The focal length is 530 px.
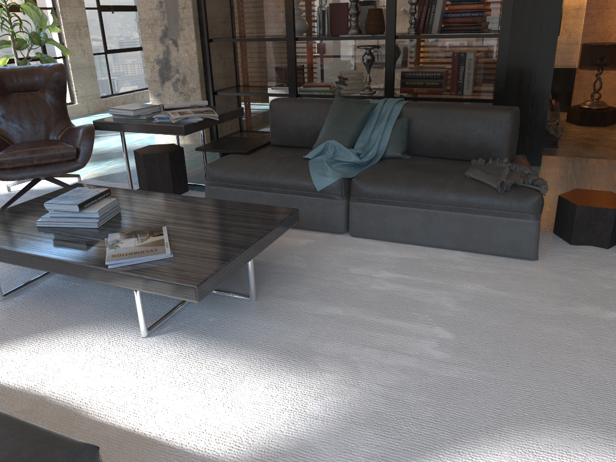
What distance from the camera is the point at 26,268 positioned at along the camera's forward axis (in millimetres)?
2849

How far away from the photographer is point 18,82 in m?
4.11

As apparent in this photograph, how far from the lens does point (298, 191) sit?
3.19 m

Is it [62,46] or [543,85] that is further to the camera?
[62,46]

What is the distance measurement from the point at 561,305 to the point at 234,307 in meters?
1.44

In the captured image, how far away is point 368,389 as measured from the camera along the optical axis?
6.09 ft

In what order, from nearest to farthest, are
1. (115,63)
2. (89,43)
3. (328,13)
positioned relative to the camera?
(328,13) < (89,43) < (115,63)

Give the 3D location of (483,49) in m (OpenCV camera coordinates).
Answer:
(1.60, -1.66, 4.86)

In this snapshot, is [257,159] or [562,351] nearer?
[562,351]

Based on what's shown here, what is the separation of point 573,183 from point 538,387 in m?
2.61

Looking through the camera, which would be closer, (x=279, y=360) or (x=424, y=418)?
(x=424, y=418)

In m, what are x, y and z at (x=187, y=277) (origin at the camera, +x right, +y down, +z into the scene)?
(-0.45, 0.18, 2.01)

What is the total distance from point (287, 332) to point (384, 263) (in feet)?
2.65

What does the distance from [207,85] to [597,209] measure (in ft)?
12.9

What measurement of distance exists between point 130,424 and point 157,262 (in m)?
0.65

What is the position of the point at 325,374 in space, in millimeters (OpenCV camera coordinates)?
(63, 523, 1946)

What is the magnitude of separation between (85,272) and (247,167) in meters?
1.41

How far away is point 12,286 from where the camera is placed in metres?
2.66

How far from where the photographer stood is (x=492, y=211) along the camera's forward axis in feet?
9.06

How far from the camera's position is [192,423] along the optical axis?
1.73 metres

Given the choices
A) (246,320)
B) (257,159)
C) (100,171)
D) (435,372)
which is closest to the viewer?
(435,372)

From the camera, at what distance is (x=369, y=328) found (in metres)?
2.22

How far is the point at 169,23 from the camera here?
17.3 feet
